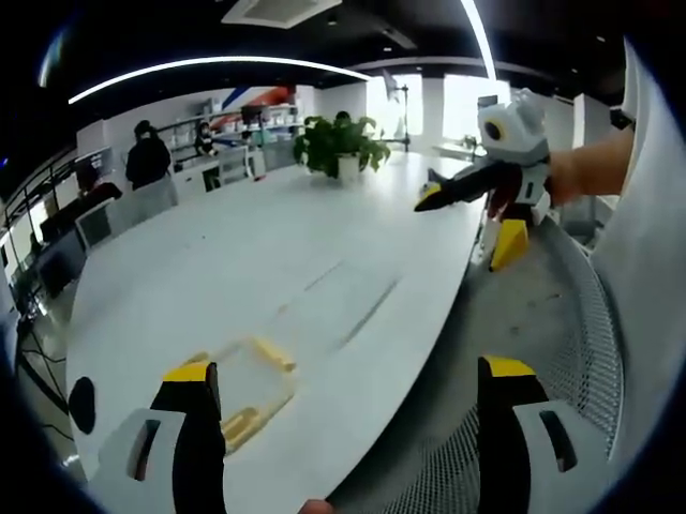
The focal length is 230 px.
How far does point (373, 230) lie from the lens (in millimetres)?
516

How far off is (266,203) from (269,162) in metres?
2.067

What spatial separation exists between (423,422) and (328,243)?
37.2 cm

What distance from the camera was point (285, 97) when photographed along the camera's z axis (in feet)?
16.072

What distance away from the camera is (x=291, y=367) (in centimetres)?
22.8

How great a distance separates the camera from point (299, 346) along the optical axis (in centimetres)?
25.8

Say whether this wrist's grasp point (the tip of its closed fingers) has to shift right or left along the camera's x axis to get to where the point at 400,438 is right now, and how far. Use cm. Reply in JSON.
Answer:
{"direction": "right", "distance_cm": 5.2}

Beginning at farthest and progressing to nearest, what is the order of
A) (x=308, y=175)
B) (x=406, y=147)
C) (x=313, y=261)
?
(x=406, y=147), (x=308, y=175), (x=313, y=261)

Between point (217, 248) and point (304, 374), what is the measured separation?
0.385 meters

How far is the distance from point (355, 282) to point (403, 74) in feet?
20.713

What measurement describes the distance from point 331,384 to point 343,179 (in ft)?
2.427

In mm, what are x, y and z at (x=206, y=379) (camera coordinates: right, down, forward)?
(-62, 53, 74)

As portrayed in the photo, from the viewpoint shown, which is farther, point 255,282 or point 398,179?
point 398,179

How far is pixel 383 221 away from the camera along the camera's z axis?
22.03 inches

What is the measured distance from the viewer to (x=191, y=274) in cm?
38.2

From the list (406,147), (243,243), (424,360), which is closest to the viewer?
(424,360)

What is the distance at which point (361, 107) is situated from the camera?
5.223m

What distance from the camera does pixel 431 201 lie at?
0.282 meters

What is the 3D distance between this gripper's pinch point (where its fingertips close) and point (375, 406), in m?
0.123

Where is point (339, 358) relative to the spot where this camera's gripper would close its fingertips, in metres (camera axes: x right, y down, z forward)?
(-0.008, 0.065, 0.120)

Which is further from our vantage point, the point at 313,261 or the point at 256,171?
the point at 256,171

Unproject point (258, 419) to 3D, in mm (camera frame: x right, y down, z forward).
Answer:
(-87, 157, 167)

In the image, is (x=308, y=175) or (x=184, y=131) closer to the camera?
(x=308, y=175)

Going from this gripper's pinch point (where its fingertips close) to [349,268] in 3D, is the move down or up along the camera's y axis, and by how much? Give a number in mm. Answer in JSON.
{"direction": "up", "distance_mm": 32}

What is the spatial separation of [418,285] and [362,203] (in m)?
0.385

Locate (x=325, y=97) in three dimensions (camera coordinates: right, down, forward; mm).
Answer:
(-698, -4803, 5591)

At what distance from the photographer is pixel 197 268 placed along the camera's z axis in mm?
403
